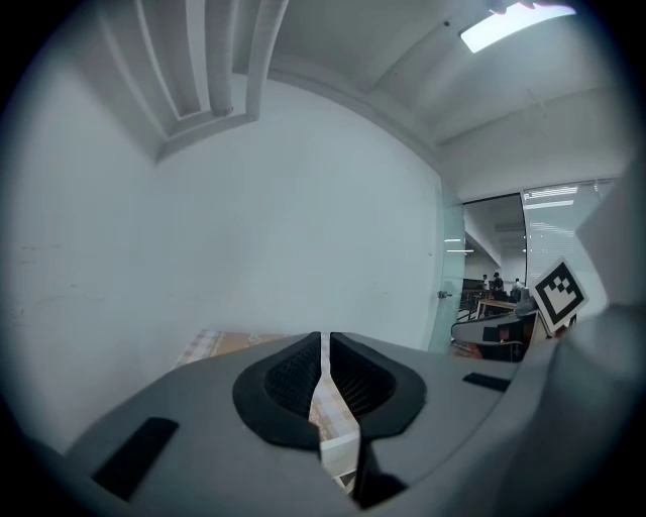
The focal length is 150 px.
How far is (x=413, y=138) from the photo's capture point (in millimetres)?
1580

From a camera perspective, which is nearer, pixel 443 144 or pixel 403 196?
pixel 403 196

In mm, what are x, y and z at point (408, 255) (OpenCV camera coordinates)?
(749, -26, 1268)

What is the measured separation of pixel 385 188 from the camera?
1.135 metres

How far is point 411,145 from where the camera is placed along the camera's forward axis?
1458 millimetres

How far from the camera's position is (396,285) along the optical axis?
1.199 m

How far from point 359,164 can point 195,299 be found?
1357 mm

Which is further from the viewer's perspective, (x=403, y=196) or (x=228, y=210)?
(x=403, y=196)

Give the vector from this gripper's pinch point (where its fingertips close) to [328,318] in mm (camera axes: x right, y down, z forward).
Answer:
(17, 321, 808)

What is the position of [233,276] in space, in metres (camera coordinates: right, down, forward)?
(-0.461, 0.088, 0.705)

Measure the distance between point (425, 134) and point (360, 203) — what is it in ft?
6.743

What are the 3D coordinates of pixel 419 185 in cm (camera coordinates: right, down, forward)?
(98.8, -77.0, 135.4)

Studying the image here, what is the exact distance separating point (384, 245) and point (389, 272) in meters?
0.216

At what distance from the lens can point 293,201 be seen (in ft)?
2.723

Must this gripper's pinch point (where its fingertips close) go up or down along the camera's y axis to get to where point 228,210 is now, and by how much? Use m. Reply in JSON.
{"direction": "up", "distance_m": 0.303}

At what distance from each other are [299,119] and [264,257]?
3.165 ft

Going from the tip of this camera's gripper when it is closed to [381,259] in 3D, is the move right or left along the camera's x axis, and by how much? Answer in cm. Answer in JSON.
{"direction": "right", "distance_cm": 42.1}

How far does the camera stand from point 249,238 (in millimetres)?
739

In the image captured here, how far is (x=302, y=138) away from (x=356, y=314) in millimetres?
1240

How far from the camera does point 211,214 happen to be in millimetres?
656

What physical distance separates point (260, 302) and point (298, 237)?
1.335 feet

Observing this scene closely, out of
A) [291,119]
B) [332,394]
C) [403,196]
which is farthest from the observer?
[403,196]

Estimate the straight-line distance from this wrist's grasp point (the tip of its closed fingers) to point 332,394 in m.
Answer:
0.456

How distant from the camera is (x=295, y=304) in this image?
0.835m

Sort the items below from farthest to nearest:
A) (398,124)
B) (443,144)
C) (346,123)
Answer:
(443,144) > (398,124) > (346,123)

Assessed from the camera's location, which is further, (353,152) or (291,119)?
(353,152)

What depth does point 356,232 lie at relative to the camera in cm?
101.6
